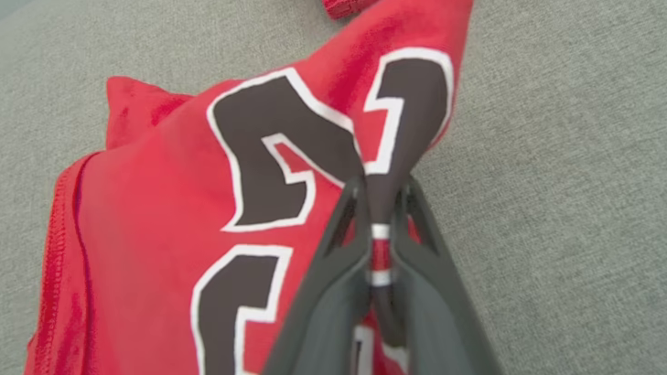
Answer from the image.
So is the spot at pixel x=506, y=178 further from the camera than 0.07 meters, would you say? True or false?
True.
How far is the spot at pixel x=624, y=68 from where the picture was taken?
Relative to the camera, the spot at pixel x=624, y=68 sits at a depth of 17.7 centimeters.
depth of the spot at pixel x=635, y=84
The depth of the spot at pixel x=635, y=84 is 17.3 centimeters.
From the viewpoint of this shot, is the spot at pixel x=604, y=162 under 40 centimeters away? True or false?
True.
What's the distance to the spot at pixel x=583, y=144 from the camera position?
The distance from the camera to the spot at pixel x=583, y=144 is 17.3 centimeters.
